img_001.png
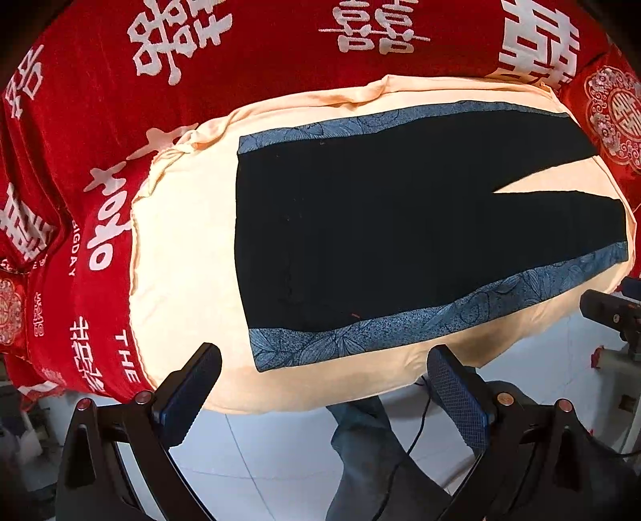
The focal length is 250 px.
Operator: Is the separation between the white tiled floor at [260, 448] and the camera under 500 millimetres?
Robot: No
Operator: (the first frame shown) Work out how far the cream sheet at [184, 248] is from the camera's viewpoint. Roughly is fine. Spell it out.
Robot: Three hundred twenty-seven millimetres
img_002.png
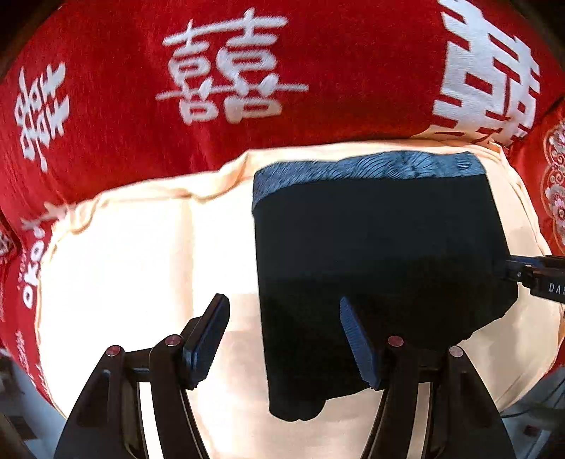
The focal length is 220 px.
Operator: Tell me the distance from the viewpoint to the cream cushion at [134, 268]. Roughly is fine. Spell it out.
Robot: Two hundred forty-five millimetres
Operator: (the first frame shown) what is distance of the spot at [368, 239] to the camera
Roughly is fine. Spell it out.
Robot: Two hundred eighty-one millimetres
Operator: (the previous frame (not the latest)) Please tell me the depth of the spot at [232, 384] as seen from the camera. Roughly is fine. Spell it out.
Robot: Three hundred millimetres
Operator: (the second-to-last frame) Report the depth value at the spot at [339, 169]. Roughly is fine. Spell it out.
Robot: Three hundred eleven millimetres
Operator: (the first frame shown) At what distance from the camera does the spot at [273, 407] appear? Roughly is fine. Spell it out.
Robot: Three hundred one millimetres
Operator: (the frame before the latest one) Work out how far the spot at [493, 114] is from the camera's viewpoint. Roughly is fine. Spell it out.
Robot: Two hundred ninety-six millimetres
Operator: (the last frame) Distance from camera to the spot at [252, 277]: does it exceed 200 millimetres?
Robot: Yes
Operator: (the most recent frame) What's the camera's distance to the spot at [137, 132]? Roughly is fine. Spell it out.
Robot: Two hundred eight millimetres
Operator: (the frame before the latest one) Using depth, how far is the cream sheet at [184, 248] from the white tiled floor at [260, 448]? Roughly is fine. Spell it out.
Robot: Eight hundred twenty-four millimetres
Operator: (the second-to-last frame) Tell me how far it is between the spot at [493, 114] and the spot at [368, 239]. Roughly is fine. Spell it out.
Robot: Three hundred forty-eight millimetres
